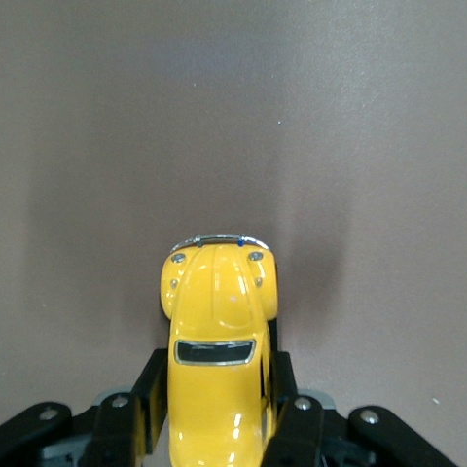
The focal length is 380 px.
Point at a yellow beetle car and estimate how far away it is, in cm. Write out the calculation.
Position in the image: (219, 277)
Edge pixels: (168, 351), (270, 351)
Size in the image = 270 - 168 = 102 px
Real size ~ 3.7 cm
Depth = focal length * real size / size in the image = 380 * 3.7 / 102 = 13.8 cm
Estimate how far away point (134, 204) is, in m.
0.17
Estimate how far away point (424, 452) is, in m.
0.09
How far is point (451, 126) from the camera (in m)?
0.16
